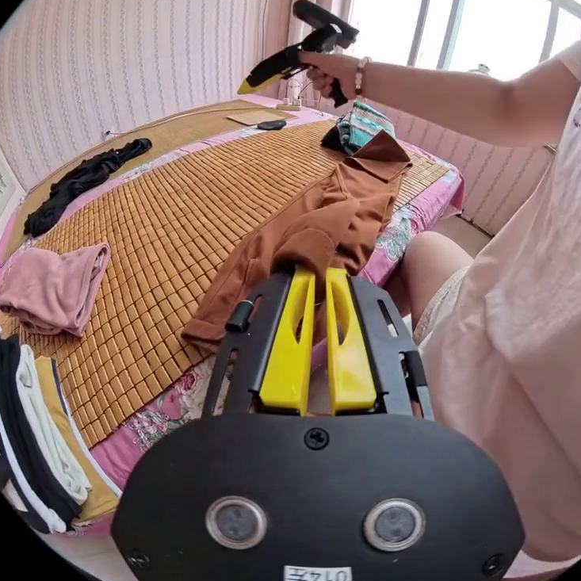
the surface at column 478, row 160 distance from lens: 101.7 centimetres
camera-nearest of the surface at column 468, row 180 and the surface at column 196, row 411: the surface at column 196, row 411
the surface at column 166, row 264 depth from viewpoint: 48.1 centimetres
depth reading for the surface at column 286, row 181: 68.2 centimetres
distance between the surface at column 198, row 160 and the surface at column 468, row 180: 176.5 centimetres
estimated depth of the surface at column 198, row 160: 78.0 centimetres
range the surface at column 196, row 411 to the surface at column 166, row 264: 32.4 centimetres
